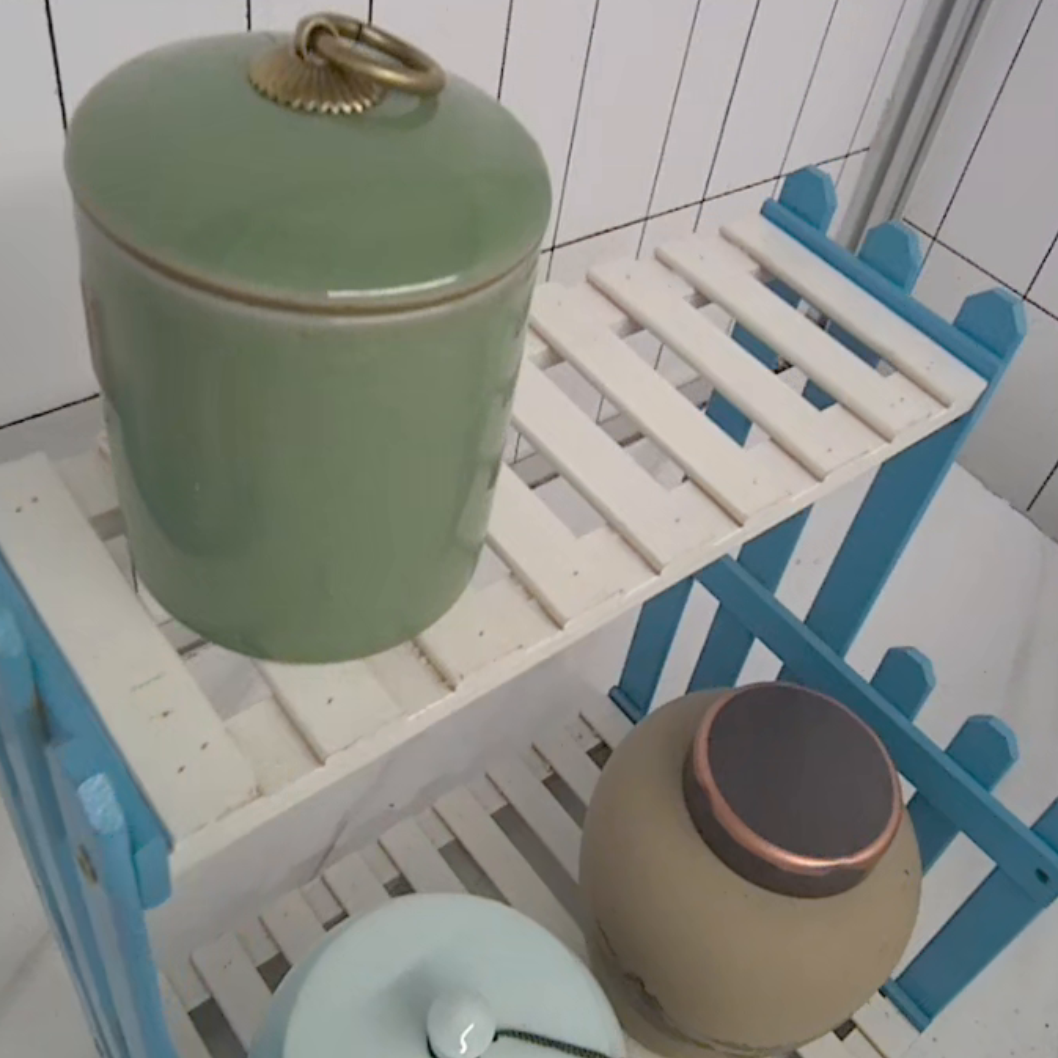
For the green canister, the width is 7.3 cm.
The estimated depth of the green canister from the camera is 15.8 cm.
